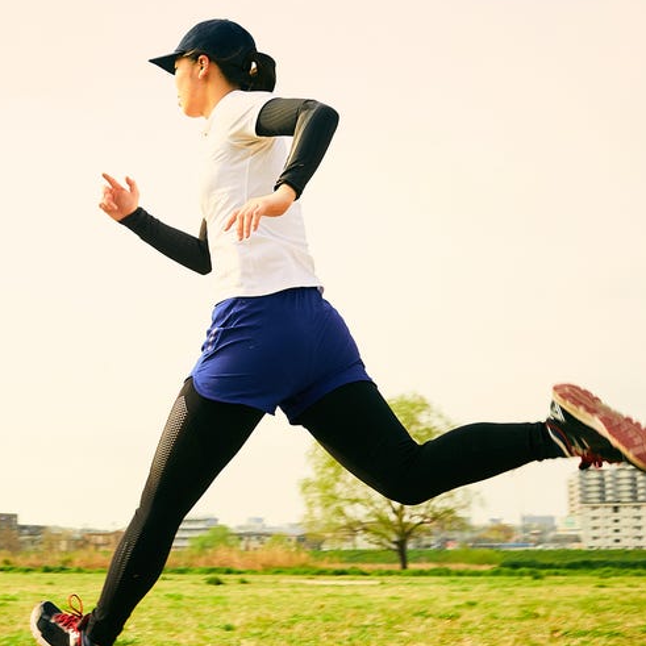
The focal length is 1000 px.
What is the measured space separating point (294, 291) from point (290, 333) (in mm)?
181

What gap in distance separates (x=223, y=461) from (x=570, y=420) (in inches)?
50.3

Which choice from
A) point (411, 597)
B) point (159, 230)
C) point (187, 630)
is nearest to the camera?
point (159, 230)

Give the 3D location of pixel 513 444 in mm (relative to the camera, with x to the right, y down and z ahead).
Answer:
(720, 457, 3800)

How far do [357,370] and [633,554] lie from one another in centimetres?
4391

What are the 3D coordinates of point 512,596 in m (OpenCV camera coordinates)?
(2.89, 4.18, 15.31)

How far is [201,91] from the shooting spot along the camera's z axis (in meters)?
3.97

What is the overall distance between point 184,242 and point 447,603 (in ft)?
31.5

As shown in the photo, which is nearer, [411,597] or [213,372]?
[213,372]

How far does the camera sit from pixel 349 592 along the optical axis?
56.8 ft

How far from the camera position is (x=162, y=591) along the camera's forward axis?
17.7 meters

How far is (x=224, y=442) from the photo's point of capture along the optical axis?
12.1ft

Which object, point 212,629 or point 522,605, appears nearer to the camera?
point 212,629

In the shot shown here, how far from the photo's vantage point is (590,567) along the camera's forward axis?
114ft

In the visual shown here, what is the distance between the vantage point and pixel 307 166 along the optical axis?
3.40m

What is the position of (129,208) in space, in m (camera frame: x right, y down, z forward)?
(-0.88, -0.52, 4.57)

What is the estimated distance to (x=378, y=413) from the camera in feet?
12.8

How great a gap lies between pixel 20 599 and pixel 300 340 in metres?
12.0

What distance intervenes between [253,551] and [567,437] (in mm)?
32901

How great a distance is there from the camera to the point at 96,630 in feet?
12.8

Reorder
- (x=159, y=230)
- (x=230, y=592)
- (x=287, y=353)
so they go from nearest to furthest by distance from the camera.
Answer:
(x=287, y=353) < (x=159, y=230) < (x=230, y=592)

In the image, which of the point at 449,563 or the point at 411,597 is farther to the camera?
the point at 449,563

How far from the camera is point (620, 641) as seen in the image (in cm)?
742
